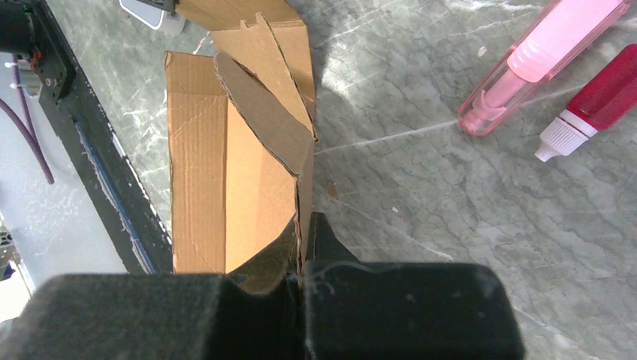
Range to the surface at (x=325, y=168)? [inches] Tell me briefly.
Roughly 9.6 inches from the viewpoint.
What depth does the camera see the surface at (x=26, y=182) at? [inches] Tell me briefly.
Estimated at 22.3 inches.
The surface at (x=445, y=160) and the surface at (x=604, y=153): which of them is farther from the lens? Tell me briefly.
The surface at (x=445, y=160).
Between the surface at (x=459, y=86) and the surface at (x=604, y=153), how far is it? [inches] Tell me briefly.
Somewhere around 3.1 inches.
